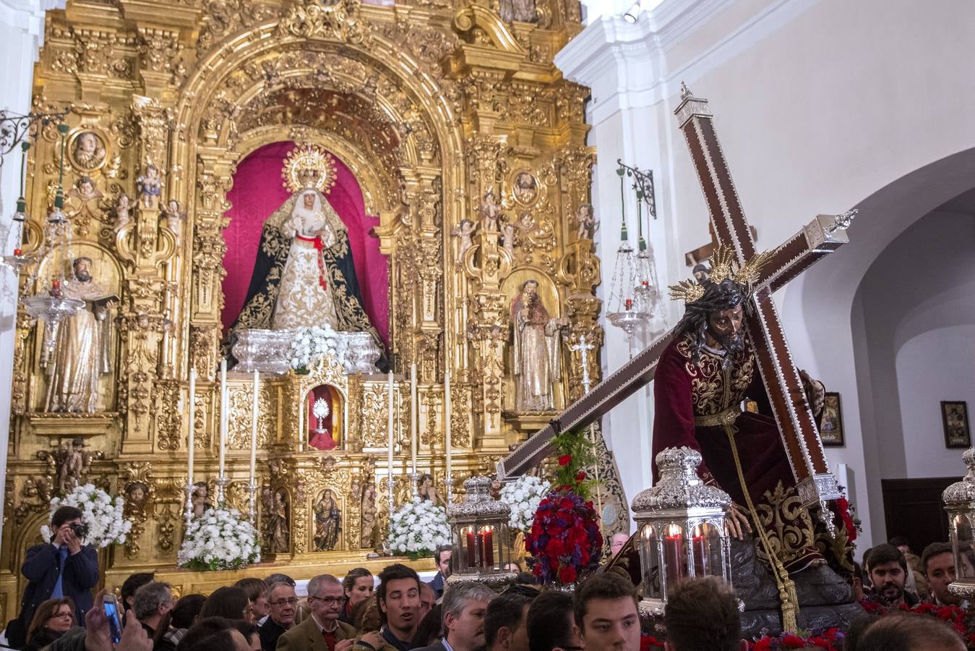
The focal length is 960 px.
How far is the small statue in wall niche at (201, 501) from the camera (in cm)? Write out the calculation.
Edge pixels: (198, 481), (200, 517)
Real span ~ 38.6 cm
Apparent span = sqrt((200 - 198)**2 + (517 - 481)**2) = 36 px
Depth = focal length * real span / apparent span = 960 * 38.6 / 36 = 1029.3 cm
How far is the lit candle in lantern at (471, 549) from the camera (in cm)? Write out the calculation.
Edge pixels: (470, 531), (471, 567)
Real span ~ 19.2 cm
Apparent span = sqrt((471 - 470)**2 + (567 - 531)**2) = 36 px
Depth = focal length * real span / apparent span = 960 * 19.2 / 36 = 512.0 cm
